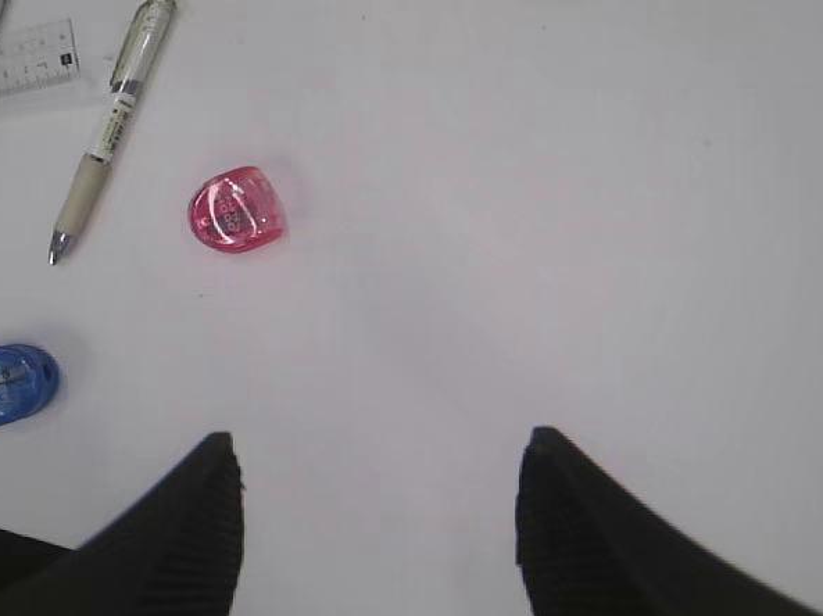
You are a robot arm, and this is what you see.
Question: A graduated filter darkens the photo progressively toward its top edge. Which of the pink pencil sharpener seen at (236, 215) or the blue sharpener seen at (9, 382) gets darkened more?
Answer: the pink pencil sharpener

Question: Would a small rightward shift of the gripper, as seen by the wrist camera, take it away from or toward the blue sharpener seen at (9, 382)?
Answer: away from

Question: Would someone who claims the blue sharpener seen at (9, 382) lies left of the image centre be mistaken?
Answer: no

